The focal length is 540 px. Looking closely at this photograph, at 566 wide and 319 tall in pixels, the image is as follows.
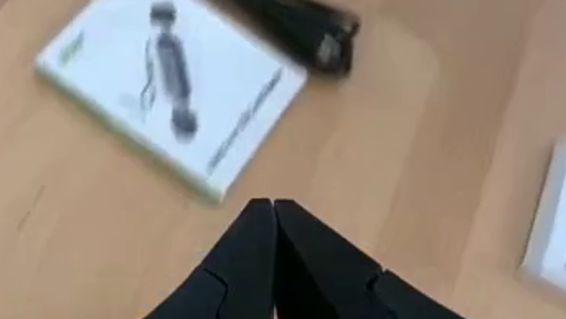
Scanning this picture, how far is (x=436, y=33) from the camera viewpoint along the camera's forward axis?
345 millimetres

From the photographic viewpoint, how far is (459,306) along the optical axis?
0.293 m

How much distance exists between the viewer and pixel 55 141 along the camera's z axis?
254 mm

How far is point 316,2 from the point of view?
302mm

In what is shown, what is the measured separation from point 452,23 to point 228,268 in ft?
1.036

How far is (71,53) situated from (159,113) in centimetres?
5.4

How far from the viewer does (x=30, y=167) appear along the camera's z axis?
0.807 feet

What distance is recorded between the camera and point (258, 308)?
2.55 inches

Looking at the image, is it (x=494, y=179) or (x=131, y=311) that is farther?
(x=494, y=179)

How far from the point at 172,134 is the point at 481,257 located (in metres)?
0.178

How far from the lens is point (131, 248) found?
0.250 meters

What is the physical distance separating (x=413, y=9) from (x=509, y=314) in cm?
18.4

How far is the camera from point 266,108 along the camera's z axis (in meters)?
0.276

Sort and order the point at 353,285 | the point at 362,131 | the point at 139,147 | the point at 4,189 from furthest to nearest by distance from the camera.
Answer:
the point at 362,131 → the point at 139,147 → the point at 4,189 → the point at 353,285

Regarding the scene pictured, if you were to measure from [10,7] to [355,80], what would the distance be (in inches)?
7.76

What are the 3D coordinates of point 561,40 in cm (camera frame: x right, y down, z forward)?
(18.0, -7.8, 37.3)

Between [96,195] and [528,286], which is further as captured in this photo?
[528,286]

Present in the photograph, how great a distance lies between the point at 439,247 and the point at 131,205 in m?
0.164

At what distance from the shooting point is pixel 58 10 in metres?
0.274

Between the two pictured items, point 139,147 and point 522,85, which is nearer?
point 139,147

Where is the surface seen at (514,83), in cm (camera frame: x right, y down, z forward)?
(14.1, -4.8, 35.0)

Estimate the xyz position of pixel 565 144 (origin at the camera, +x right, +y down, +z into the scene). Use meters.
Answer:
(0.161, -0.009, 0.333)

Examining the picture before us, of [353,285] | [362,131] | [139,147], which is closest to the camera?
[353,285]
